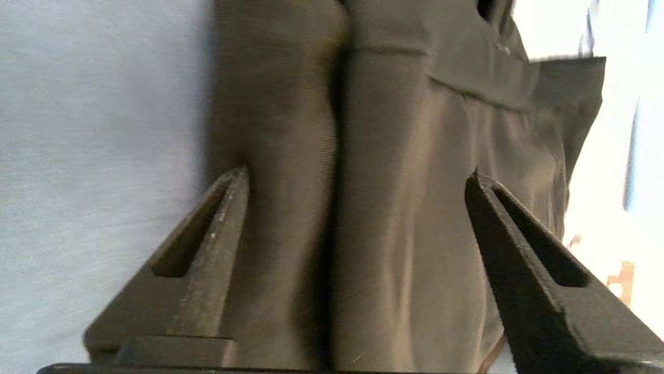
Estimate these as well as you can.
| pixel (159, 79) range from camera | 12.4 cm |
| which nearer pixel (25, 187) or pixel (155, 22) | Pixel (25, 187) |
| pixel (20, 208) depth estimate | 9.8 cm |
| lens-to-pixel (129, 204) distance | 11.8 cm |
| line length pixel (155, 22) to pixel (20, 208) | 7.6 cm |
